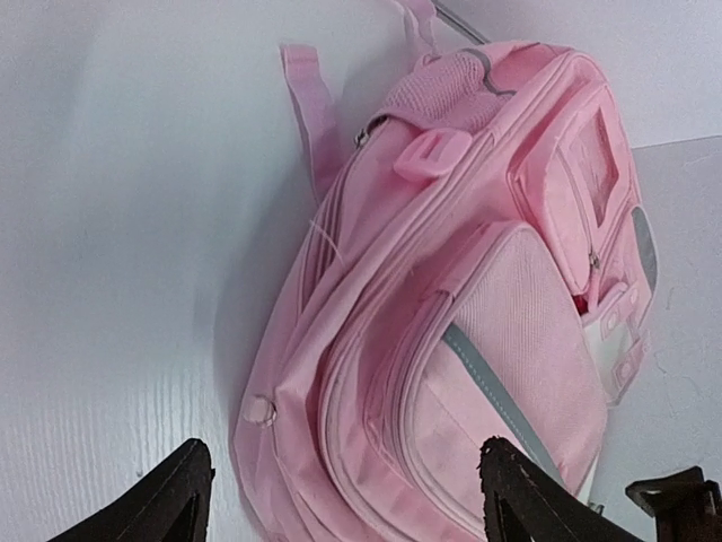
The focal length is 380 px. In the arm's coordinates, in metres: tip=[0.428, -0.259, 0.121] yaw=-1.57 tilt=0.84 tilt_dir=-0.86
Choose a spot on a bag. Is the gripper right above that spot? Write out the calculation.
Bag: at (465, 299)
Going straight down, the gripper lands at: (208, 377)
Error right in the picture ≈ 0.082 m
Error up in the picture ≈ 0.041 m
Picture right, in the arm's axes = (cos(yaw), sin(yaw)) = (cos(-1.57), sin(-1.57)) = (0.001, -1.000)
Picture up, in the arm's axes = (-sin(yaw), cos(yaw)) = (1.000, 0.001)
Move = error right * picture right + error up * picture up = 0.082 * (0.001, -1.000) + 0.041 * (1.000, 0.001) = (0.041, -0.082) m
Target = tip + move = (0.428, -0.259) + (0.041, -0.082) = (0.469, -0.341) m
Length of the move = sqrt(0.041^2 + (-0.082)^2) = 0.092 m
Lined up (within 0.02 m)? 0.092 >= 0.02, so no
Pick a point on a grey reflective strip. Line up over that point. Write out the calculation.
Grey reflective strip: at (487, 381)
Going straight down, the gripper lands at: (208, 377)
Error right in the picture ≈ 0.095 m
Error up in the picture ≈ 0.002 m
Picture right, in the arm's axes = (cos(yaw), sin(yaw)) = (cos(-1.57), sin(-1.57)) = (0.001, -1.000)
Picture up, in the arm's axes = (-sin(yaw), cos(yaw)) = (1.000, 0.001)
Move = error right * picture right + error up * picture up = 0.095 * (0.001, -1.000) + 0.002 * (1.000, 0.001) = (0.002, -0.095) m
Target = tip + move = (0.428, -0.259) + (0.002, -0.095) = (0.430, -0.354) m
Length of the move = sqrt(0.002^2 + (-0.095)^2) = 0.095 m
Lined up to begin with (within 0.02 m)? 0.095 >= 0.02, so no
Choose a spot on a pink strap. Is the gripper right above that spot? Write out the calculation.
Pink strap: at (309, 90)
Going straight down, the gripper lands at: (208, 377)
Error right in the picture ≈ 0.056 m
Error up in the picture ≈ 0.169 m
Picture right, in the arm's axes = (cos(yaw), sin(yaw)) = (cos(-1.57), sin(-1.57)) = (0.001, -1.000)
Picture up, in the arm's axes = (-sin(yaw), cos(yaw)) = (1.000, 0.001)
Move = error right * picture right + error up * picture up = 0.056 * (0.001, -1.000) + 0.169 * (1.000, 0.001) = (0.169, -0.056) m
Target = tip + move = (0.428, -0.259) + (0.169, -0.056) = (0.597, -0.315) m
Length of the move = sqrt(0.169^2 + (-0.056)^2) = 0.178 m
Lined up (within 0.02 m)? 0.178 >= 0.02, so no
